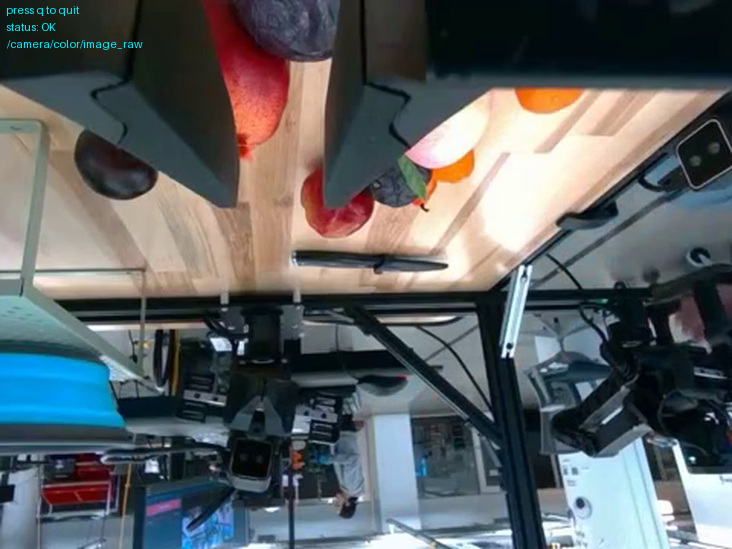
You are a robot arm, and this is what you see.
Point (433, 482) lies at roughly 4.812 m from the camera.
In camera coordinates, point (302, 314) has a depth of 0.773 m.
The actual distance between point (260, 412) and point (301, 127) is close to 0.306 m.
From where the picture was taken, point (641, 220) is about 2.305 m away.
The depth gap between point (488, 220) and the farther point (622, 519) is 2.948 m.
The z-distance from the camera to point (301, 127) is 0.378 m.
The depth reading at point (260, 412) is 0.525 m.
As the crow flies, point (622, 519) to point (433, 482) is 1.731 m.
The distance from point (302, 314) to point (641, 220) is 2.044 m.
